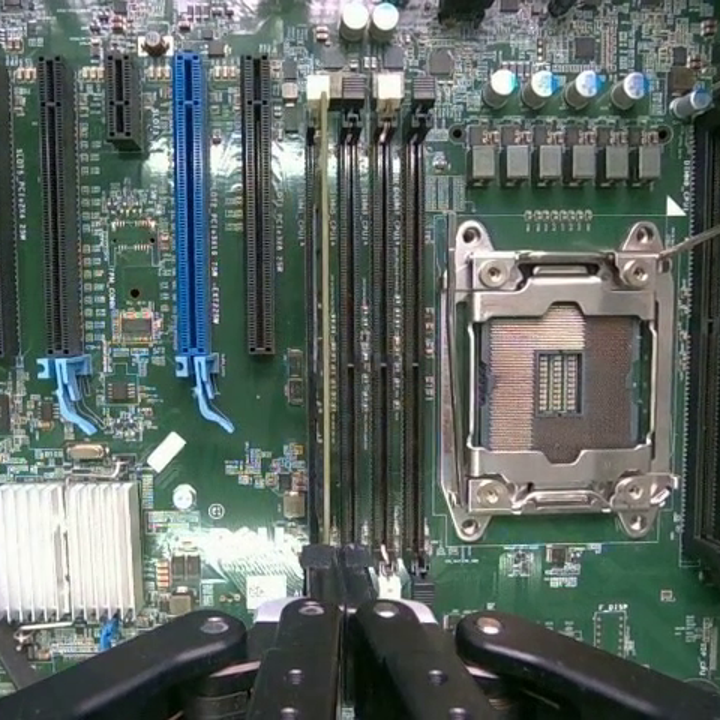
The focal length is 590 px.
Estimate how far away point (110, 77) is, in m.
0.175
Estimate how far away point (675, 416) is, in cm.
19.2
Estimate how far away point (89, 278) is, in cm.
18.6
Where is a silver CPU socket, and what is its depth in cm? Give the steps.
Position in the image: (560, 341)
Endpoints: (558, 252), (558, 512)
Size in the image = 512 - 252 = 260 px
True size: about 8.2 cm
Distance from the camera = focal length * true size / size in the image = 590 * 8.2 / 260 = 18.6 cm
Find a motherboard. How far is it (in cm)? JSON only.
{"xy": [315, 270], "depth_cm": 18.6}
